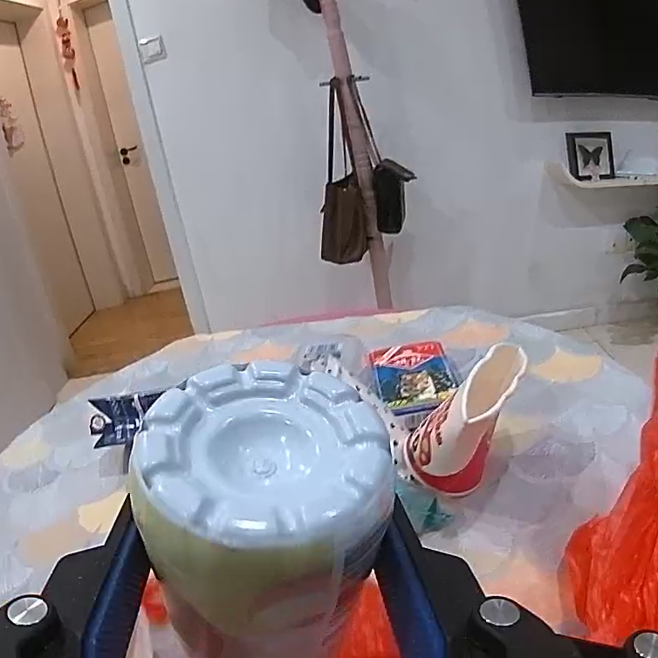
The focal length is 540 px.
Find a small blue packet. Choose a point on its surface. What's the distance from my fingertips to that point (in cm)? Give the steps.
Where the fingertips would meet: at (271, 528), depth ≈ 12.9 cm
Small blue packet: at (410, 371), depth ≈ 38.8 cm
Forward = object depth - fingertip depth = 38.8 - 12.9 = 25.9 cm
Right of the fingertips ≈ 10.5 cm
Down from the fingertips ≈ -4.3 cm
Straight-line distance = sqrt(forward^2 + right^2 + down^2) = sqrt(25.9^2 + 10.5^2 + (-4.3)^2) = 28.3 cm
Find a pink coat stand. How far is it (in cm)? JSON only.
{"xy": [345, 100], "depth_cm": 136.9}
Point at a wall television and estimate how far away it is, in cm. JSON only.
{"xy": [624, 22], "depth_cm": 122.1}
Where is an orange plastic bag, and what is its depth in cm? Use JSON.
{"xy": [650, 510], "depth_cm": 17.8}
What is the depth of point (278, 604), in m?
0.08
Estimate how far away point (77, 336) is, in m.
3.01
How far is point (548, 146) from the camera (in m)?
1.55
